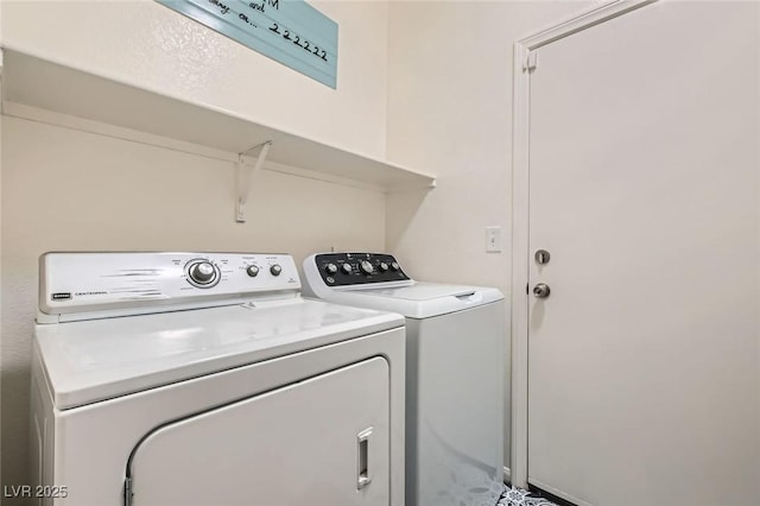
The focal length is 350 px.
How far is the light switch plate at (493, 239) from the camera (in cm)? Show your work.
Endpoints: (493, 226), (493, 253)
Actual size ≈ 13.3 cm
Apparent size = 253 - 226 = 27 px
Distance = focal length · actual size / apparent size = 350 · 13.3 / 27 = 172.4 cm
